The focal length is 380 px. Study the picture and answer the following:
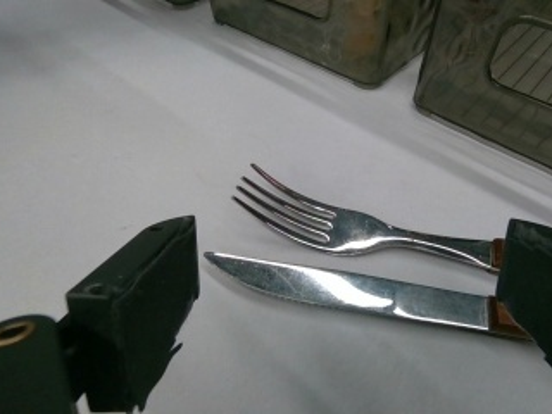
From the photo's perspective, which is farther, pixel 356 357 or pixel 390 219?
pixel 390 219

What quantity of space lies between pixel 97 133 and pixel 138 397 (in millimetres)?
182

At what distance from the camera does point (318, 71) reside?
0.776 ft

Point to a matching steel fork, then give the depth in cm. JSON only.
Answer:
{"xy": [333, 226], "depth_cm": 15.9}

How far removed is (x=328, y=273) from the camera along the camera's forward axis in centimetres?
14.4

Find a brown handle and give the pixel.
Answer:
(508, 319)

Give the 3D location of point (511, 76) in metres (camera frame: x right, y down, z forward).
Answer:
(0.141, -0.078, 0.211)

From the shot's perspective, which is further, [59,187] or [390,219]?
[59,187]

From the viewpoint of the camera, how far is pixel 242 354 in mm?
130

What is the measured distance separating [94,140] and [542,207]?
0.225m

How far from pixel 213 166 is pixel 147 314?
0.130 m

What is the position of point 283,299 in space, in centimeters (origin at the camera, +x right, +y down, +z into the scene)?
(0.3, 3.5, 14.1)

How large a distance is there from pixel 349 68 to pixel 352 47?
0.51 inches

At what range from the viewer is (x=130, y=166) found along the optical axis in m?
0.194

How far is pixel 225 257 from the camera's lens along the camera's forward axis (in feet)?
0.506

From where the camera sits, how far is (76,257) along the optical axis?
16.1 cm

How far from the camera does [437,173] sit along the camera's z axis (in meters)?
0.175

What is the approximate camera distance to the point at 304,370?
12.4 cm

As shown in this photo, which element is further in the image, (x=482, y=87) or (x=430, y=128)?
(x=430, y=128)
